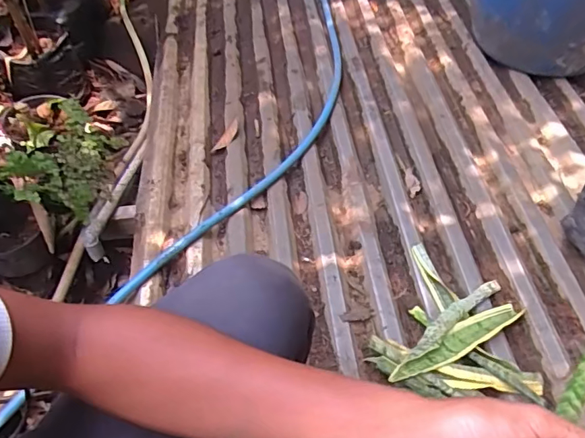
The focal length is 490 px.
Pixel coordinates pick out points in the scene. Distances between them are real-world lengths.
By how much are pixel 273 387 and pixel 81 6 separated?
130.4cm

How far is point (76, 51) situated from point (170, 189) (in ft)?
1.86

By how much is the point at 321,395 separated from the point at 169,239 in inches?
26.61

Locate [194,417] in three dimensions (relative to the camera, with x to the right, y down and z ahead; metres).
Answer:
(-0.065, 0.131, 0.317)

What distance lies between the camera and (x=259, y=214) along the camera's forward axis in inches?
38.59

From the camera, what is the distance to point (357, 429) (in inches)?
11.76

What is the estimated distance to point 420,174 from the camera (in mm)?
1038

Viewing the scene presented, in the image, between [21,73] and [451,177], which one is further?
[21,73]

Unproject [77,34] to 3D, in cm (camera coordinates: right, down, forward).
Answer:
(-57.0, -49.0, 129.7)

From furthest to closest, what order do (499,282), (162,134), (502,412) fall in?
(162,134) > (499,282) > (502,412)

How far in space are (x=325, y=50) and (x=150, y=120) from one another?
492mm

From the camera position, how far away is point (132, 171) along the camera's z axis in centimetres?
105.8

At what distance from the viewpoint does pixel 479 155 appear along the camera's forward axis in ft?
3.49

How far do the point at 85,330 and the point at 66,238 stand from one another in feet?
2.25

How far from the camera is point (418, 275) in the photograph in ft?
2.86

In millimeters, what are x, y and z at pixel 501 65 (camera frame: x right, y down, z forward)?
(521, -384, 1239)

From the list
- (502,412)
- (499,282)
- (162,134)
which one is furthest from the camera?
(162,134)

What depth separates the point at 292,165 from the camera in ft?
3.46

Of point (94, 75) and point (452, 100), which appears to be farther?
point (94, 75)

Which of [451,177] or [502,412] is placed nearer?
[502,412]

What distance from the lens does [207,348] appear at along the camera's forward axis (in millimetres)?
335

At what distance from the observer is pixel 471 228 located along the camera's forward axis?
0.95 metres

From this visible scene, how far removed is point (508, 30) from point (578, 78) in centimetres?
23.8
